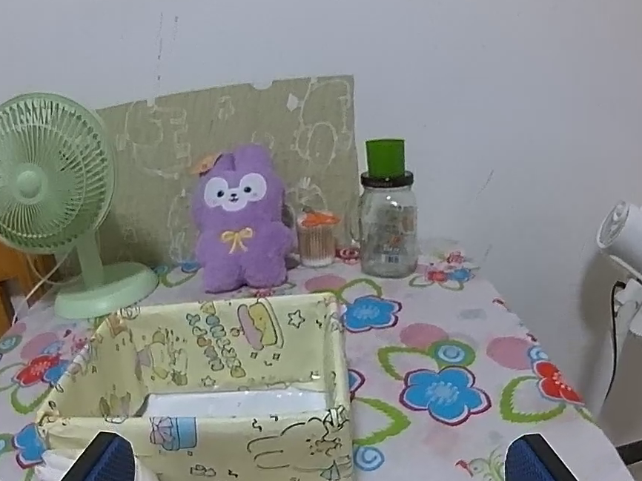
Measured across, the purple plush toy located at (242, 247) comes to 123 millimetres.
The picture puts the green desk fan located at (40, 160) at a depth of 455 millimetres.
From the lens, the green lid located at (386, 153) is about 558 millimetres away.
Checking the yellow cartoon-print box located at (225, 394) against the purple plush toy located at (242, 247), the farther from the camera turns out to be the purple plush toy.
